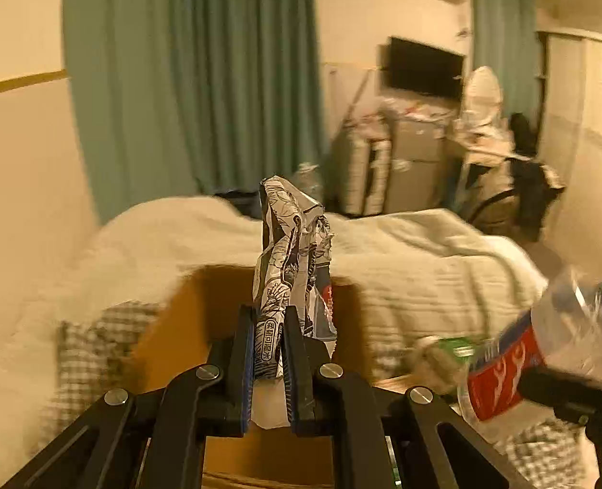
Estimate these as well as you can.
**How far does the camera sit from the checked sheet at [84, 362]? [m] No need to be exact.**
0.33

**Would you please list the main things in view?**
Gripper, crumpled packet, cardboard box, bottle with a red and blue label, blanket, checked cloth, curtains, screen, suitcase

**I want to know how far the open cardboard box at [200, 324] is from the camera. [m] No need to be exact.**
0.37

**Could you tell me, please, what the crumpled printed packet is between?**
The two black gripper fingers

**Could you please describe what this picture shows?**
A black two-fingered gripper holds up a crumpled printed packet in front of an open cardboard box on a bed, in a room with green curtains and a wall-mounted screen.

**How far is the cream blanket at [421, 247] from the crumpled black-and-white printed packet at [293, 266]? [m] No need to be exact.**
0.69

